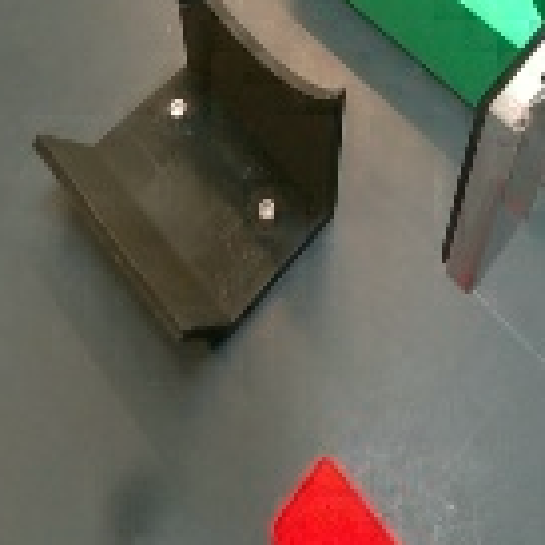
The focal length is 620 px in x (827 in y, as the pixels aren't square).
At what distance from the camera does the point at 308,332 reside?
0.32 metres

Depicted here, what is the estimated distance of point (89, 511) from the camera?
28.6 cm

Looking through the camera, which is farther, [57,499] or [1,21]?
[1,21]

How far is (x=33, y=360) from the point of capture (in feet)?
1.03

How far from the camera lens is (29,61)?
0.39 meters

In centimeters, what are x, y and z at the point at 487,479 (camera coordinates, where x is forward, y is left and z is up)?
(28.6, -9.9, -7.1)

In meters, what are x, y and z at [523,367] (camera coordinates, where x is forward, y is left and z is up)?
(0.306, -0.124, -0.035)

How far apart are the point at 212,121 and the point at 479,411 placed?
7.42 inches

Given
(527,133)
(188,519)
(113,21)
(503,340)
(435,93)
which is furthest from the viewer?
(113,21)

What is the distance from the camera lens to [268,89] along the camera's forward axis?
1.044 ft

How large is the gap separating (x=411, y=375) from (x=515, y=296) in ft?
0.22

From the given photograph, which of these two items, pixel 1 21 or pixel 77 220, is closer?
pixel 77 220

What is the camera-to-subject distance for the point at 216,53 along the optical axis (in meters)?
0.34

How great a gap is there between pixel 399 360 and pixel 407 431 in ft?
0.09

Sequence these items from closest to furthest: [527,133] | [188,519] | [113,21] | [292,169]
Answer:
[527,133] → [188,519] → [292,169] → [113,21]

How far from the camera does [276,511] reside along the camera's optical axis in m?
0.28

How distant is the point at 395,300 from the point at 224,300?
0.09 metres

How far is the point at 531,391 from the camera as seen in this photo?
0.988 feet

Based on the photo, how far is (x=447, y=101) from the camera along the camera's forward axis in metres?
0.37

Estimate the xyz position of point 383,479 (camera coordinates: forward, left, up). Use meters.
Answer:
(0.288, -0.051, -0.071)

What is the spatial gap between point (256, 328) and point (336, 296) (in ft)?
0.14

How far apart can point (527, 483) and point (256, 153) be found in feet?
0.62
